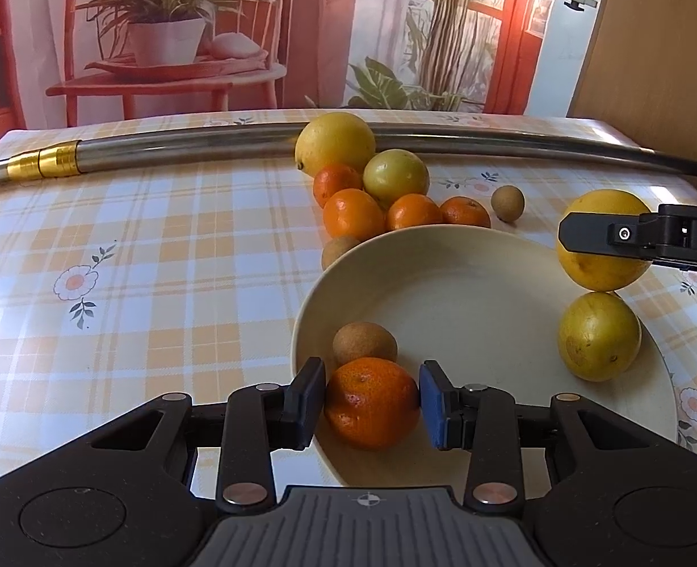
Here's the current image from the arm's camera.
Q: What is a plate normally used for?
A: It is normally used for holding and serving food.
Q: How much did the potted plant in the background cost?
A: Can't tell from the photo.
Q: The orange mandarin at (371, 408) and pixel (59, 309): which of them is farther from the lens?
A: pixel (59, 309)
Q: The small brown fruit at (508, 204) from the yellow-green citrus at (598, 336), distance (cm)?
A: 14.8 centimetres
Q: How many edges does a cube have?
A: A cube has twelve edges.
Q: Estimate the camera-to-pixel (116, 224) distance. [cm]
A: 26.5 centimetres
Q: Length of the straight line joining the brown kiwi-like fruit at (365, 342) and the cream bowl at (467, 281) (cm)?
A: 9.5 centimetres
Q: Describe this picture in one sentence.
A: A black gripper holds an orange fruit over a pale round plate on a plaid, flowered tabletop, with more orange, yellow and brown fruits around and a second gripper holding a yellow fruit at the right.
